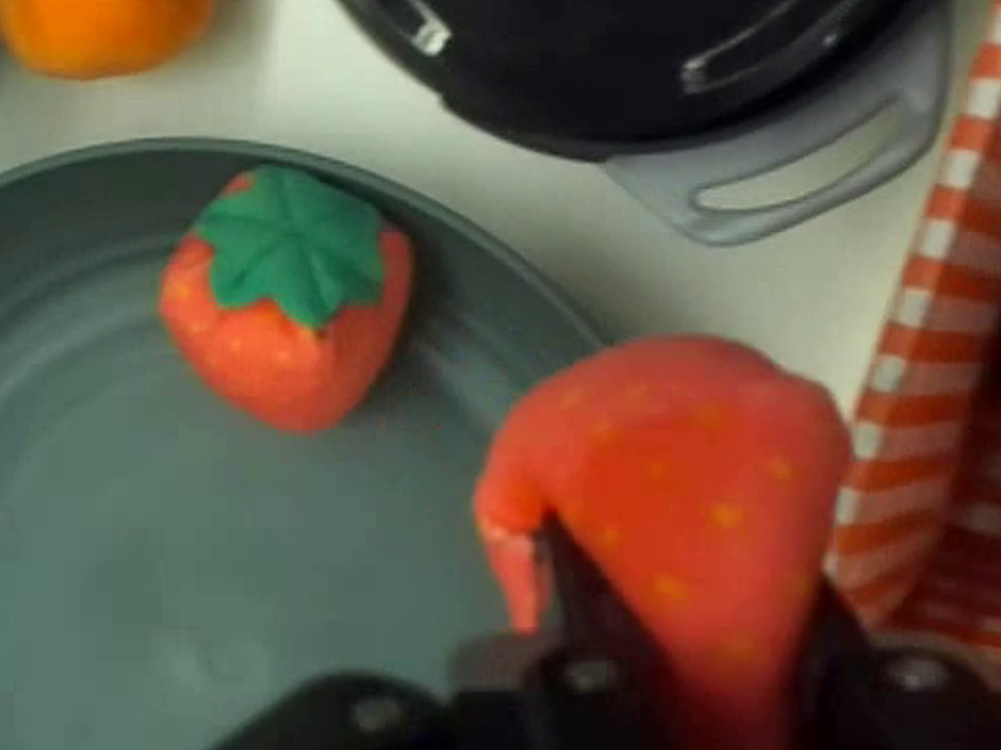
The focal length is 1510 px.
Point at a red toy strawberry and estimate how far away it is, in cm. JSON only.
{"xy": [685, 475], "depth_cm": 14.8}
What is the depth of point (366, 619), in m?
0.359
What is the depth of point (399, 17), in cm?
25.5
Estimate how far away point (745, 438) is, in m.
0.149
